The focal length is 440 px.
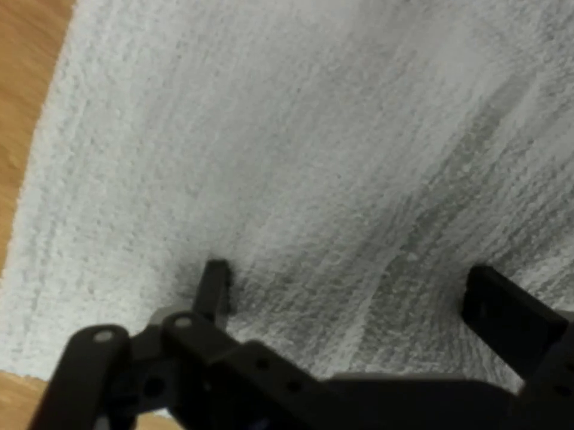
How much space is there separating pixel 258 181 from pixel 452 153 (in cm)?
6.2

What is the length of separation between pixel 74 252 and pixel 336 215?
0.092 m

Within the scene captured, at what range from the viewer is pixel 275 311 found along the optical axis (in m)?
0.158

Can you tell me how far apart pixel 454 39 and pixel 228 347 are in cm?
10.8

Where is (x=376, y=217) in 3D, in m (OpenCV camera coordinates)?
(0.030, 0.001, 0.149)

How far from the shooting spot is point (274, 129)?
0.139 metres

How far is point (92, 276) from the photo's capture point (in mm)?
154

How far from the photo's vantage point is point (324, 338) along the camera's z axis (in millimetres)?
163

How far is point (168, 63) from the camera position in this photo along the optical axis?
132 mm

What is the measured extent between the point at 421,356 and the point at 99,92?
144 millimetres

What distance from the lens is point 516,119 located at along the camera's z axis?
0.138m

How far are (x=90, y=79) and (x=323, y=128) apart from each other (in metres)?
0.074

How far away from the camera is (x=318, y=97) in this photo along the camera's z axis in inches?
5.35

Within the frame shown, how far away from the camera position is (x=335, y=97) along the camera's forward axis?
13.6cm

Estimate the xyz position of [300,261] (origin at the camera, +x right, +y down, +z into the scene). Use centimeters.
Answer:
(0.5, 1.6, 15.2)

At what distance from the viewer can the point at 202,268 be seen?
15.5 cm

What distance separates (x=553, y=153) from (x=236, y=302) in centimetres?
11.5

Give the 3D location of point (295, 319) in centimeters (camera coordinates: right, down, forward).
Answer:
(0.3, 3.8, 16.0)
